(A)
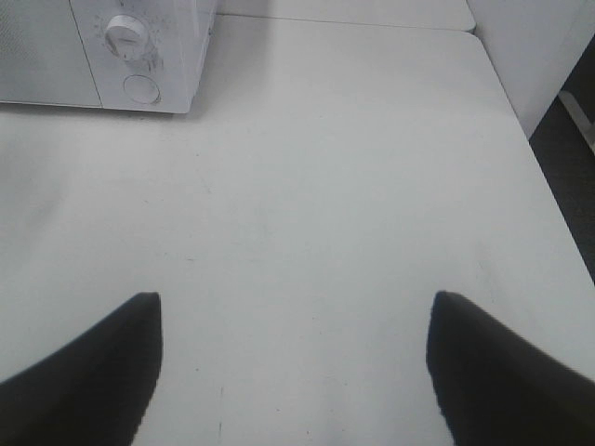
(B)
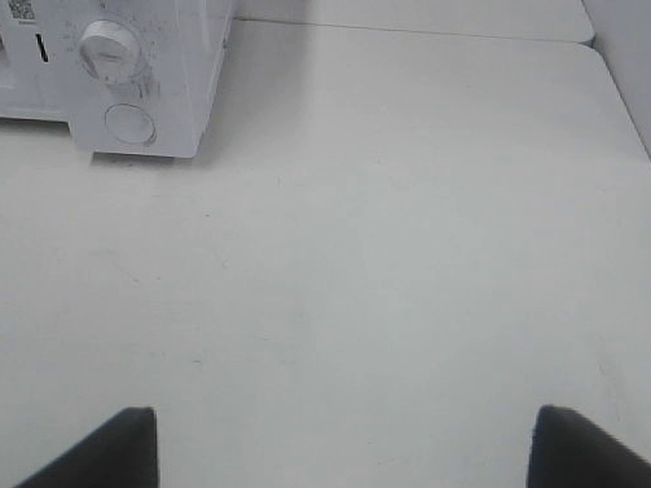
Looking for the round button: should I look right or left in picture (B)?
left
